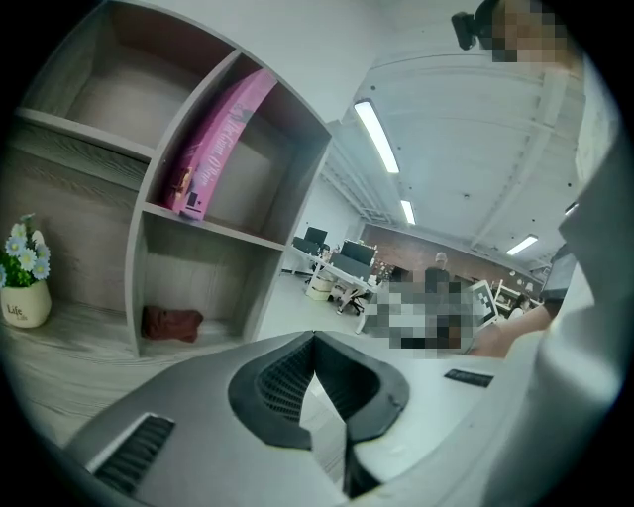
Comparing the book located at <214, 145> with the spot at <241, 215>, the object at greater depth is the spot at <241, 215>.
The spot at <397, 179> lies at roughly 264.4 centimetres from the camera.
The spot at <212, 201> lies at roughly 27.8 centimetres from the camera.
In the depth comparison of the spot at <394, 259> and the spot at <234, 260>, the closer one is the spot at <234, 260>.
The nearer to the camera, of the spot at <201, 278> and the spot at <375, 218>, is the spot at <201, 278>.
